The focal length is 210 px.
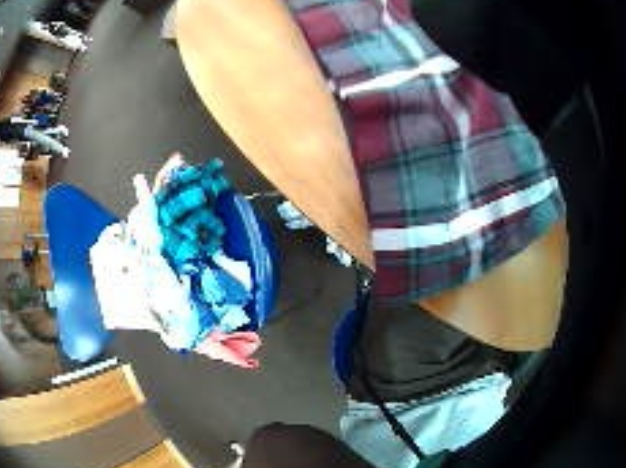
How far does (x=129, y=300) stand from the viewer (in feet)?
1.27

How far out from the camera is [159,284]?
16.16 inches

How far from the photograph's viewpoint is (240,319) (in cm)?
48.0

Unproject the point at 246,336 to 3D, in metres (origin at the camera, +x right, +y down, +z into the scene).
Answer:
(-0.151, 0.261, 0.491)

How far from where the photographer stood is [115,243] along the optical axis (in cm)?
35.4

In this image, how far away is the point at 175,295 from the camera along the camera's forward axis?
0.43 m

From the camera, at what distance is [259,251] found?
1.645 ft

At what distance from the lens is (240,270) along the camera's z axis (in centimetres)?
48.9

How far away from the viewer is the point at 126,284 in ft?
1.22

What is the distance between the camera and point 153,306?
1.345 feet
